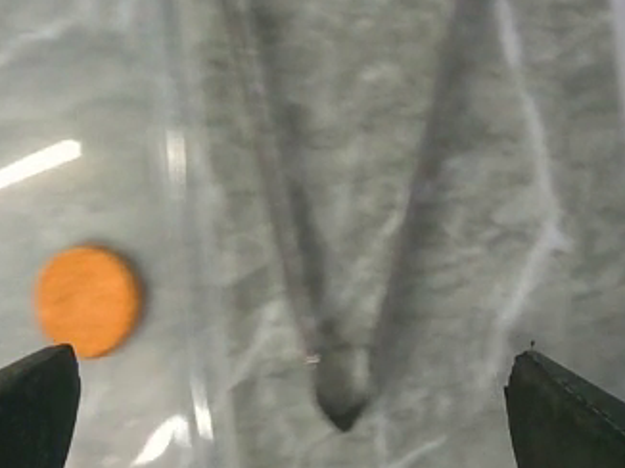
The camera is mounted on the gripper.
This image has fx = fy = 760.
- I'm curious how wide one of the cookies is. Measure in centimetres. Number only.
= 4.2
